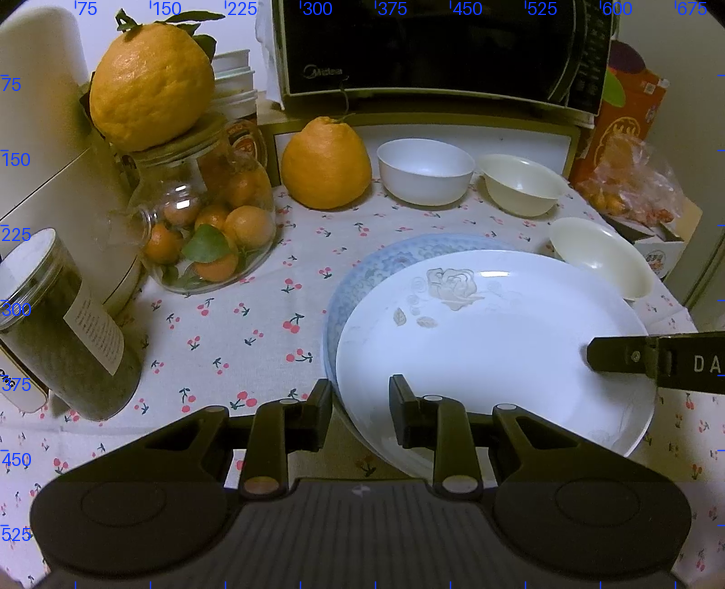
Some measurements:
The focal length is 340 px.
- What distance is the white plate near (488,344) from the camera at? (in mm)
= 185
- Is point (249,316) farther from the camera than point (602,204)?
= no
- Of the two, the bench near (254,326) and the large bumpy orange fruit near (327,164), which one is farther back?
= large bumpy orange fruit
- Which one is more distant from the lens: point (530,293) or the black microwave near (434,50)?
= black microwave near (434,50)
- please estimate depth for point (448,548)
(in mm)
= 43
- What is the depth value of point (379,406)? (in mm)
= 151
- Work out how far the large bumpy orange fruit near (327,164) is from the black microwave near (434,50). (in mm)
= 174
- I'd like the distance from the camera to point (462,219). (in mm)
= 328
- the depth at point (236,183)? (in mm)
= 262
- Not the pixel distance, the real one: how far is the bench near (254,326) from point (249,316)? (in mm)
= 11
